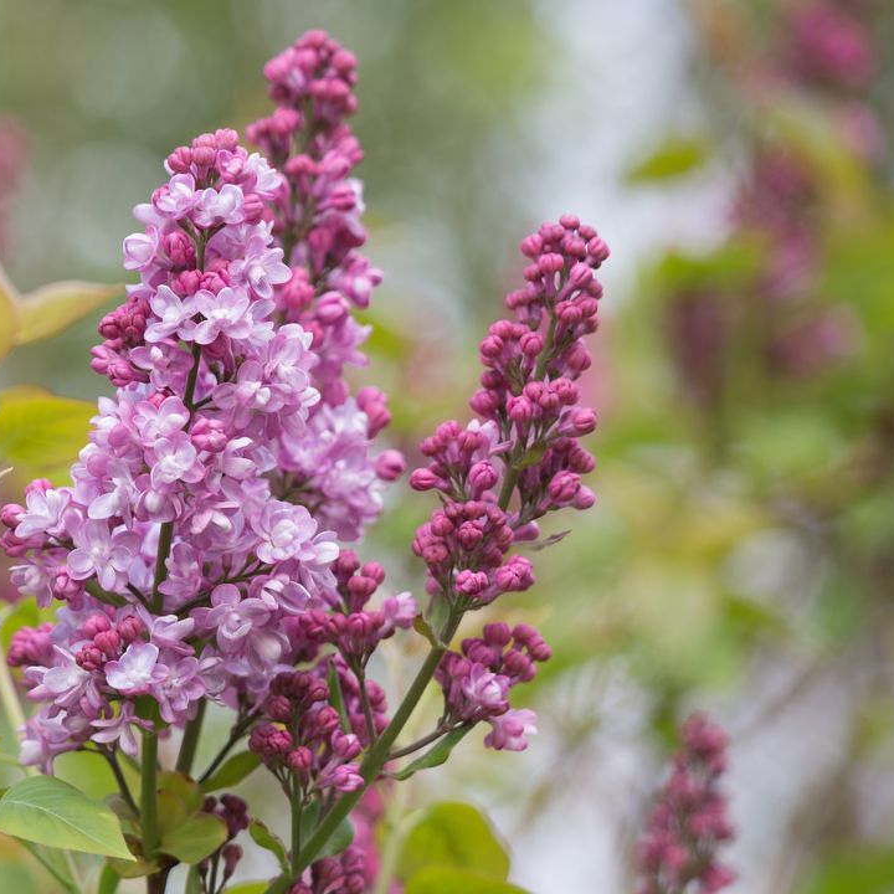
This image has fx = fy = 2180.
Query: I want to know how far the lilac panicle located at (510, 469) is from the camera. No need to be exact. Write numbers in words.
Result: five hundred twenty millimetres
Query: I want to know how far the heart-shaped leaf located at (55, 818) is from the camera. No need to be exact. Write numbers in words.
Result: four hundred ninety-nine millimetres
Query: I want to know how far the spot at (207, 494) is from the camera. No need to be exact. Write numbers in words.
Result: four hundred ninety-six millimetres
